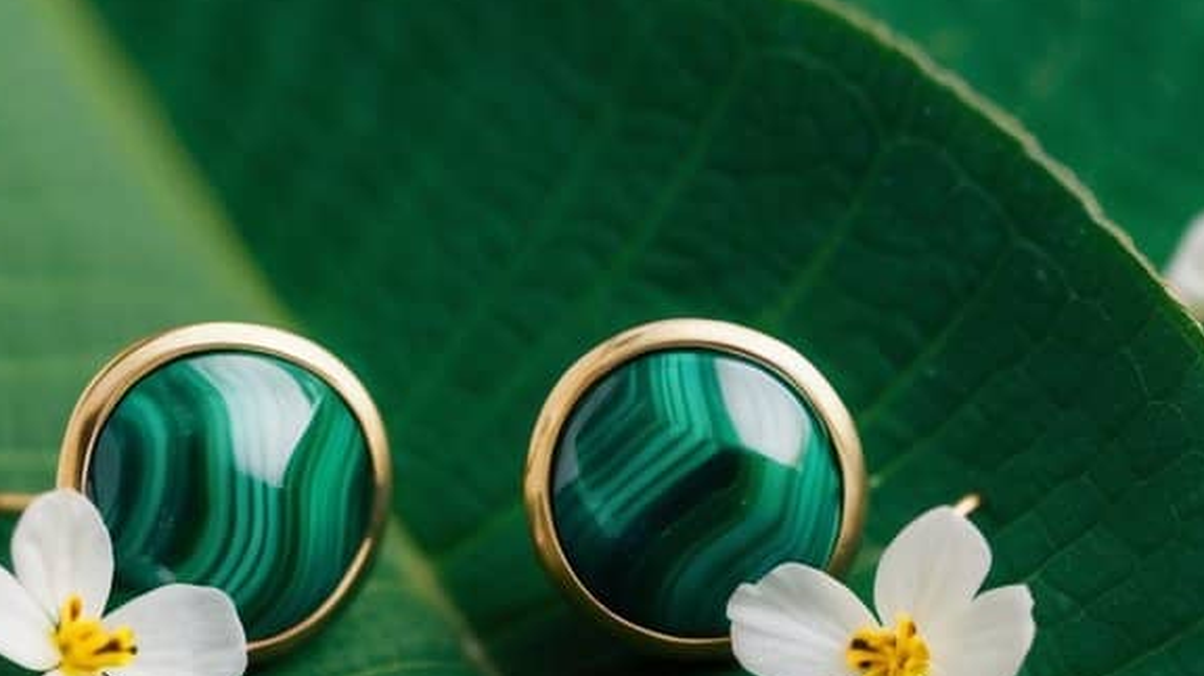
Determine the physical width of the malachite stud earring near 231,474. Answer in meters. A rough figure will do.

0.01

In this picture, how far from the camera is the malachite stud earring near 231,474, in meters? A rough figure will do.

0.12

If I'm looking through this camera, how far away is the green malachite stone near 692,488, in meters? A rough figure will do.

0.12

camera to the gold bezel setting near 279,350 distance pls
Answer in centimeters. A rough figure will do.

12

